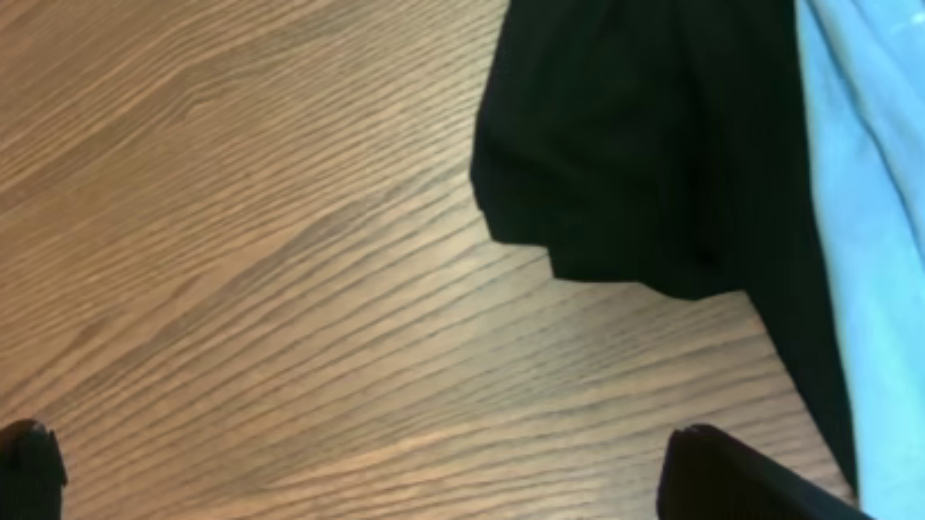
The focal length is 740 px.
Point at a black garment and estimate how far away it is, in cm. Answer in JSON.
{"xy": [641, 159], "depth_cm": 30.5}
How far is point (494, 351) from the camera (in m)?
0.352
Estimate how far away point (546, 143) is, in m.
0.321
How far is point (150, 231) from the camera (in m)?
0.406
